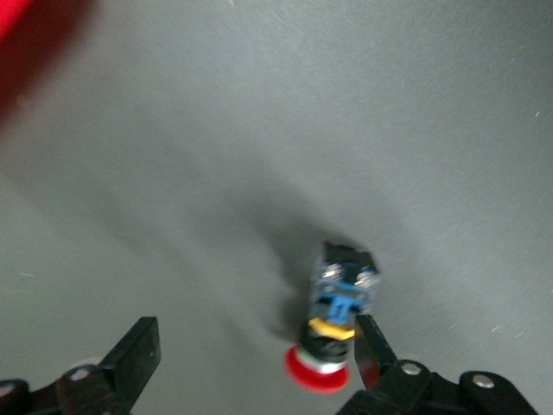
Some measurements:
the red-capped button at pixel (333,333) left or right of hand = right
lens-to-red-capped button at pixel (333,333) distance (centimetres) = 18.1
